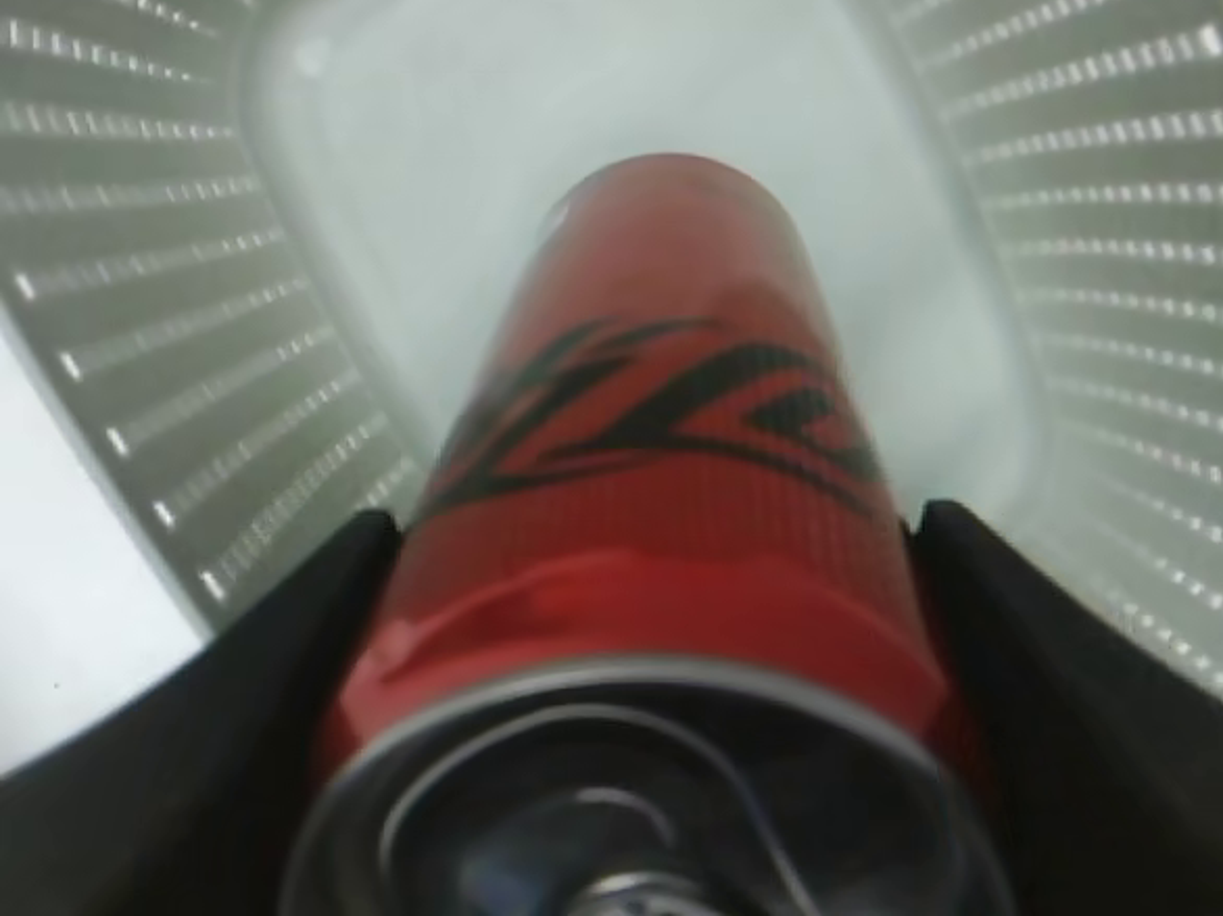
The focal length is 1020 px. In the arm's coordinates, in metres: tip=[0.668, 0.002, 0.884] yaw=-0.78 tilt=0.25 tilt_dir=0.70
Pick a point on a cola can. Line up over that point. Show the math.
Cola can: at (656, 437)
Spot straight below the gripper: (662, 591)
Error right in the image ≈ -0.002 m
Error up in the image ≈ 0.026 m
Image right, in the arm's axes = (cos(yaw), sin(yaw)) = (cos(-0.78), sin(-0.78)) = (0.711, -0.703)
Image up, in the arm's axes = (-sin(yaw), cos(yaw)) = (0.703, 0.711)
Move = error right × image right + error up × image up = -0.002 × (0.711, -0.703) + 0.026 × (0.703, 0.711) = (0.017, 0.020) m
New position = tip + move = (0.668, 0.002) + (0.017, 0.020) = (0.685, 0.022) m
Distance to move = √(0.017² + 0.020²) = 0.026 m
Lined up to begin with (within 0.02 m)? 0.026 ≥ 0.02, so no
